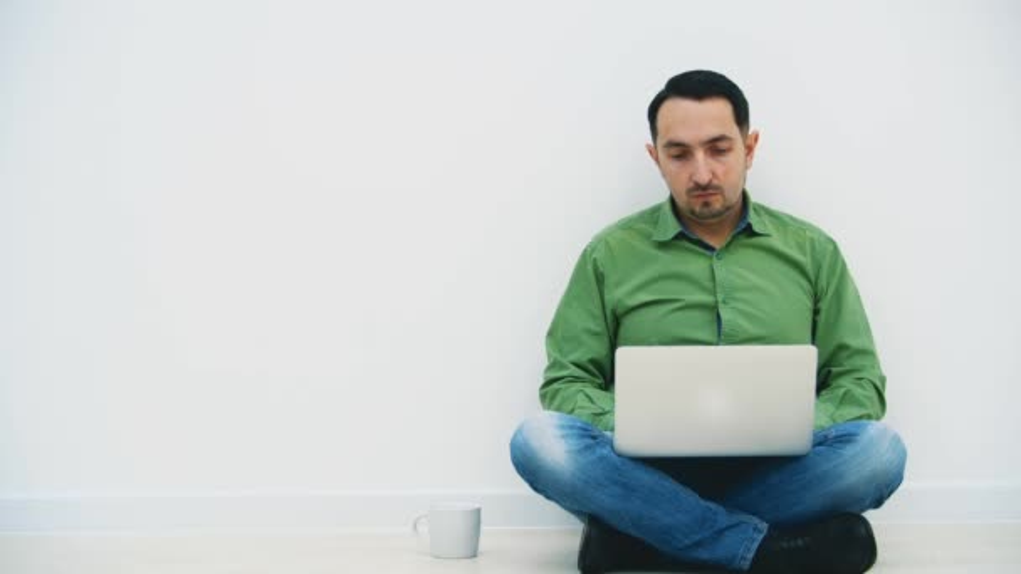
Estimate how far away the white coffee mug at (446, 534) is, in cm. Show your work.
Opposite edges: (410, 528), (481, 528)
Real size ≈ 14.8 cm
Size in the image = 481 - 410 = 71 px
Focal length ≈ 1260 px
Distance from the camera = focal length * real size / size in the image = 1260 * 14.8 / 71 = 262.6 cm
